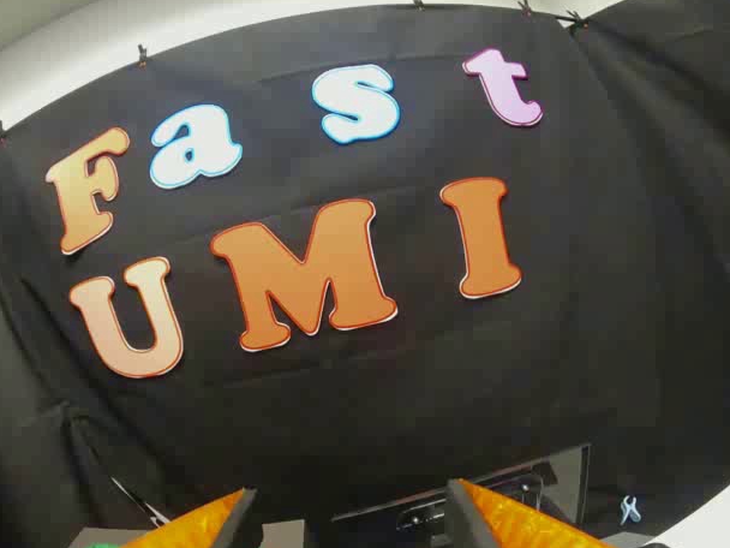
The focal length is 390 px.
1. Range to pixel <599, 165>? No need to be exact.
Roughly 91 centimeters.
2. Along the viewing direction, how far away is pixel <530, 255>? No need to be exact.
Roughly 90 centimeters.
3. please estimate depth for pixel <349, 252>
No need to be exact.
Roughly 85 centimeters.
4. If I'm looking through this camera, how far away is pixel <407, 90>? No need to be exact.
Roughly 86 centimeters.
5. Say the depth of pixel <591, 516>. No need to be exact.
Roughly 85 centimeters.
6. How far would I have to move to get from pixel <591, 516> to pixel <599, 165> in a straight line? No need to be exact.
Roughly 125 centimeters.
